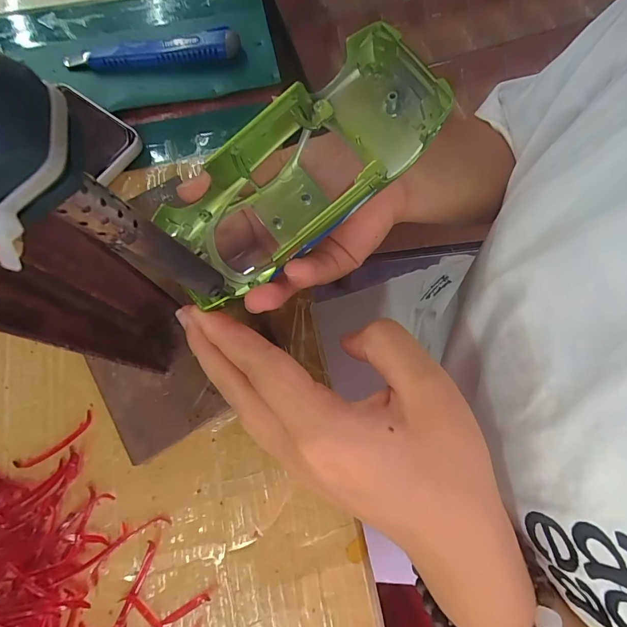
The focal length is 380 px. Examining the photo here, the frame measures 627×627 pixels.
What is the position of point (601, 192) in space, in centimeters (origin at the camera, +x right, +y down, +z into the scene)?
(13.5, -5.7, 17.4)

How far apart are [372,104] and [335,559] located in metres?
0.227

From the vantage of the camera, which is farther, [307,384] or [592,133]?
[592,133]

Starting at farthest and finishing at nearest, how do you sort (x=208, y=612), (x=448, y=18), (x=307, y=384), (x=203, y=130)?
(x=448, y=18) > (x=203, y=130) > (x=208, y=612) > (x=307, y=384)

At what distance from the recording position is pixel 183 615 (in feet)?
0.651

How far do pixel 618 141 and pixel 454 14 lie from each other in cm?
66.2

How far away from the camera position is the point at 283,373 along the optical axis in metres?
0.146

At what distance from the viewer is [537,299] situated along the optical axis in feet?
0.628

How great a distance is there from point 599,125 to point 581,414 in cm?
14.4

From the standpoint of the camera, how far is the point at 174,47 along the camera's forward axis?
0.914 ft

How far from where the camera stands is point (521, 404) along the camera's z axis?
0.646 feet

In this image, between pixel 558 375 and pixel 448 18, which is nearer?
pixel 558 375

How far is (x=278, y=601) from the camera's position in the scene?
0.657ft

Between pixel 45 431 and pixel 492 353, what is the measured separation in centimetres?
25.9

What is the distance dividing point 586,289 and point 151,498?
0.806 ft

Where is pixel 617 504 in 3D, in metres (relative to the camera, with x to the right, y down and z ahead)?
(0.120, 0.075, 0.150)

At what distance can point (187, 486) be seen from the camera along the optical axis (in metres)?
0.215

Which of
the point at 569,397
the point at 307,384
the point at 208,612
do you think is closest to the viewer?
the point at 307,384

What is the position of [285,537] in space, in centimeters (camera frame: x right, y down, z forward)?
(-1.5, 12.1, 20.9)

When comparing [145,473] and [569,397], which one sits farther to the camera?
[145,473]

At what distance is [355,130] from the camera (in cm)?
16.6

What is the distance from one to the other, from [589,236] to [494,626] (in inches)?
6.98

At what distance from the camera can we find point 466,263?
17.68 inches
